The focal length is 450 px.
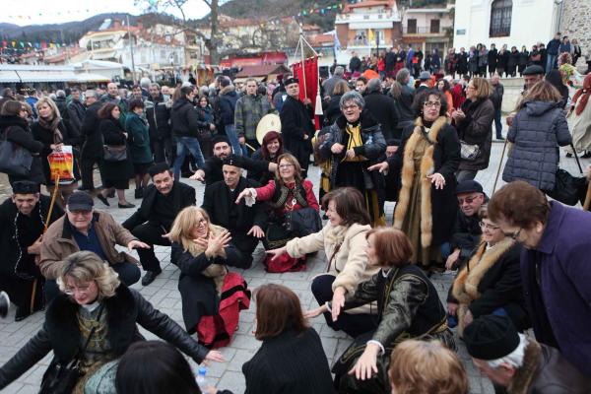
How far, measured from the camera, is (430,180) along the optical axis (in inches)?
176

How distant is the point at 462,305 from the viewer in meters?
3.42

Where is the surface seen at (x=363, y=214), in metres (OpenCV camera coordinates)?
(0.58, 0.15, 3.79)

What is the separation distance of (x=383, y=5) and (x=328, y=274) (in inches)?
2466

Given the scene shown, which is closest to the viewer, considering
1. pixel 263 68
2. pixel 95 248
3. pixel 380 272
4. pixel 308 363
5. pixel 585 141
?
pixel 308 363

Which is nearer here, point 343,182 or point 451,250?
point 451,250

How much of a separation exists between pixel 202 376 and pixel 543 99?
13.6 ft

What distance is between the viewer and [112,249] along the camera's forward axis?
13.9 ft

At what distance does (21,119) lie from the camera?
6160 millimetres

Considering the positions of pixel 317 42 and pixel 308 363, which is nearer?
pixel 308 363

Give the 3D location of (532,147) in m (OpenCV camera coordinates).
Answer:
(2.43, -0.51, 4.62)

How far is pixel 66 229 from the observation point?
3986mm

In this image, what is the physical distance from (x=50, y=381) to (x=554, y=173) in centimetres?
458

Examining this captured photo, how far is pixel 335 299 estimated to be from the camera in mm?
3127

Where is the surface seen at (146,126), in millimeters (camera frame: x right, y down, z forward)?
(-2712, -1280, 8180)

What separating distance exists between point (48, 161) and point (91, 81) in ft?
125

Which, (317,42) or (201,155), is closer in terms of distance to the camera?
(201,155)

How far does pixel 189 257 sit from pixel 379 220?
2521 mm

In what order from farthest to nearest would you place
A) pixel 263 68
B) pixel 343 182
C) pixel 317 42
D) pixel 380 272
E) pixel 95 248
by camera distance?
pixel 317 42 > pixel 263 68 > pixel 343 182 > pixel 95 248 > pixel 380 272

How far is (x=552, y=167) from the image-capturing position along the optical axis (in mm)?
4465

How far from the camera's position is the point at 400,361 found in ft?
6.37

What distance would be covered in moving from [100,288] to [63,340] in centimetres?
36

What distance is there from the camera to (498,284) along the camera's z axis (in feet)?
9.98
